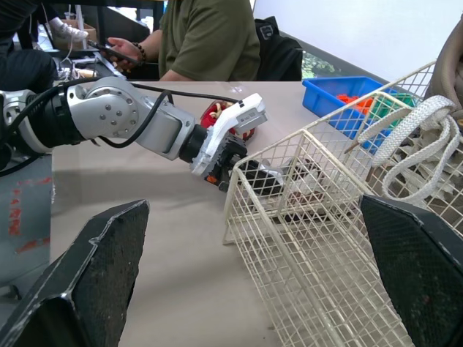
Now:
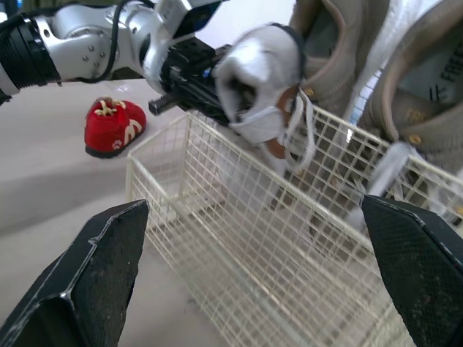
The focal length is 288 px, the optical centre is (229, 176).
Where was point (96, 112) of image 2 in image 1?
[210, 114]
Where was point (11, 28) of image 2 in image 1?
moved
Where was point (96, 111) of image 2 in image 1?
[210, 113]
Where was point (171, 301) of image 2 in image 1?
[251, 323]
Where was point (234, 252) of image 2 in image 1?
[324, 286]
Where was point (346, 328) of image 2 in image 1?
out of view
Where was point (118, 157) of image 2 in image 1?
hidden
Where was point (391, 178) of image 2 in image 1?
out of view
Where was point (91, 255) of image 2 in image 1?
on the gripper
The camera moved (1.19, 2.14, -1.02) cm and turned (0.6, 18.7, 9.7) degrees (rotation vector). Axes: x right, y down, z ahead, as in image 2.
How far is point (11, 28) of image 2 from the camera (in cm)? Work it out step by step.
Same point in image 1: it moved, so can't triangulate
Depth ≈ 24.5 cm
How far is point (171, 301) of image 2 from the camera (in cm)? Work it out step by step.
Same point in image 1: (251, 323)
Lens distortion: small
Corrected for the turn = (251, 323) rotated by (-0.6, -18.7, -9.7) degrees = (182, 331)
Disparity in y = 331 − 301 = 30 px
Pixels from centre = 331 − 176 = 155 px
Depth = (focal length × move down − pixels from centre × move ahead) / disparity = (288 × 2.14 − 155 × (-1.02)) / 30 = (616.32 − (-158.1)) / 30 = 774.42 / 30 = 25.8 cm
